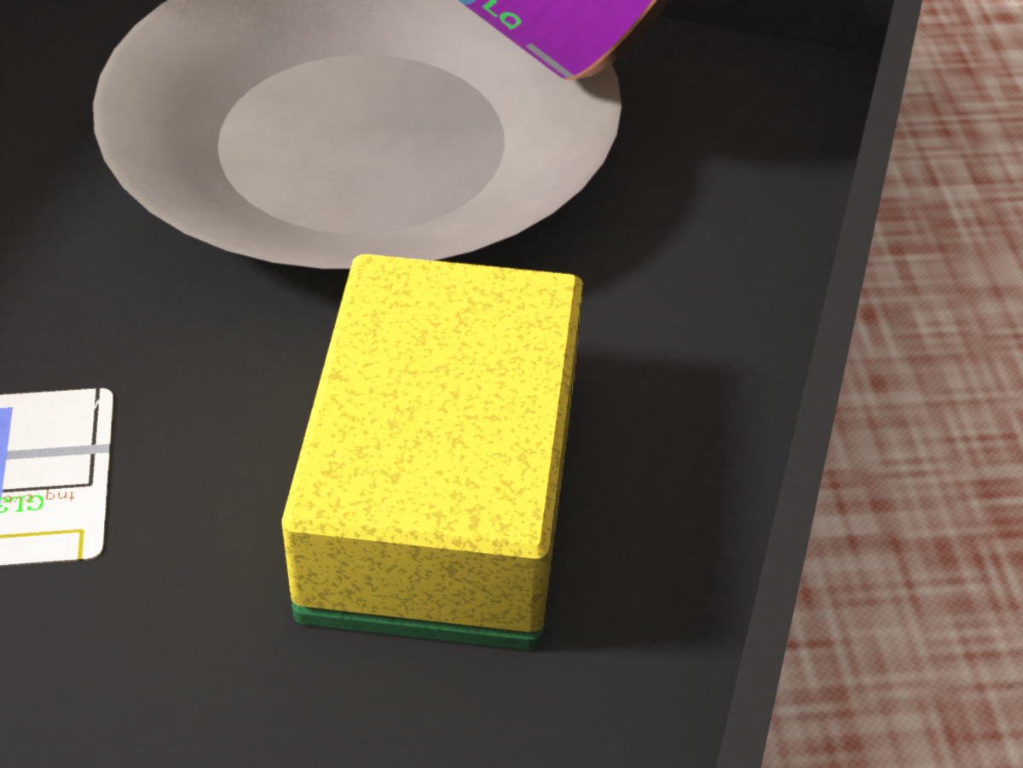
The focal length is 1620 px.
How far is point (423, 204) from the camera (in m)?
0.460
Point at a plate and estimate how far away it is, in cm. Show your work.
Location: (344, 127)
Edges: (95, 134), (615, 134)
Apparent span = 615 - 95 = 520 px
True span ≈ 14.5 cm
Depth = focal length · true span / apparent span = 1620 · 14.5 / 520 = 45.2 cm
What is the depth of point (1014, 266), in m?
0.459
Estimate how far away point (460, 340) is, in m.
0.377
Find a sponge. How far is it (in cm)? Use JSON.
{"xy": [436, 454], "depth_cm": 35.3}
